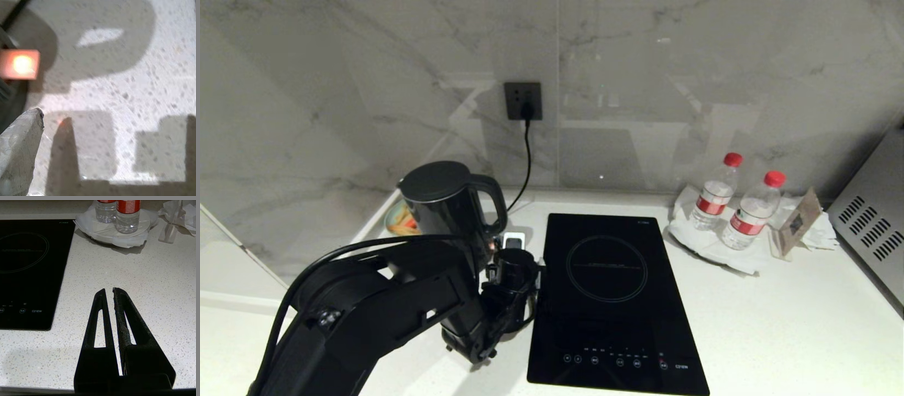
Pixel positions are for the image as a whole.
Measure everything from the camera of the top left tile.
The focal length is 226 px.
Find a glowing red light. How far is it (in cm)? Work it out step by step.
Location: (20, 64)
Opposite edges: (17, 79), (18, 49)
Apparent size = √((18 - 17)² + (79 - 49)²) = 30 px
Real size ≈ 1.6 cm
Depth = focal length × real size / apparent size = 226 × 1.6 / 30 = 12.1 cm
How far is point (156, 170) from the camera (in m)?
0.14
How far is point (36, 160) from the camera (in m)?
0.14
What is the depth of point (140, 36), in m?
0.18
